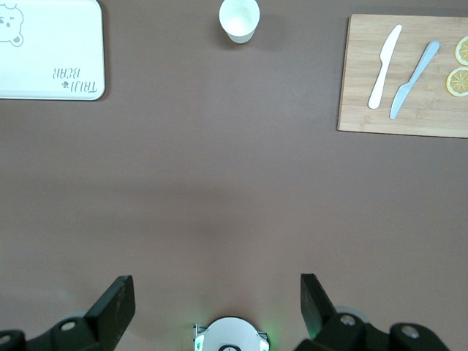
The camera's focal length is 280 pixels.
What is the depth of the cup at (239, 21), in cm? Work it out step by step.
Actual size: about 7.2 cm
Edge pixels: (220, 21), (258, 21)
Apparent size = 258 - 220 = 38 px
Depth = focal length * actual size / apparent size = 280 * 7.2 / 38 = 53.1 cm
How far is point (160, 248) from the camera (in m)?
0.70
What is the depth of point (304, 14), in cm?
59.7
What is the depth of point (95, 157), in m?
0.67
